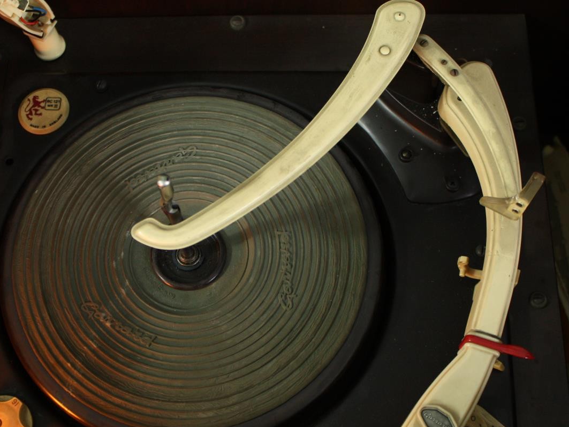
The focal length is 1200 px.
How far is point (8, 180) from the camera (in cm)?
85.4
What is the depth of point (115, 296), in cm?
79.4
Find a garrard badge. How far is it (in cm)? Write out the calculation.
Location: (43, 111)
Opposite edges: (20, 121), (67, 101)
Apparent span = sqrt((67 - 20)^2 + (121 - 101)^2) = 51 px
Actual span ≈ 3.8 cm
Distance = focal length * actual span / apparent span = 1200 * 3.8 / 51 = 89.4 cm
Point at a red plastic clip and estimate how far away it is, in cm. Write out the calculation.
Location: (498, 346)
Opposite edges: (463, 338), (535, 357)
Apparent span = sqrt((535 - 463)^2 + (357 - 338)^2) = 74 px
Actual span ≈ 4.4 cm
Distance = focal length * actual span / apparent span = 1200 * 4.4 / 74 = 71.4 cm
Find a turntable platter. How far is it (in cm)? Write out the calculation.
Location: (168, 328)
Opposite edges: (1, 296), (377, 254)
Apparent span = sqrt((377 - 1)^2 + (296 - 254)^2) = 378 px
Actual span ≈ 25.1 cm
Distance = focal length * actual span / apparent span = 1200 * 25.1 / 378 = 79.7 cm
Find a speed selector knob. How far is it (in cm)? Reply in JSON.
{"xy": [0, 426], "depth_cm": 77.0}
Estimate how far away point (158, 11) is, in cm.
91.3
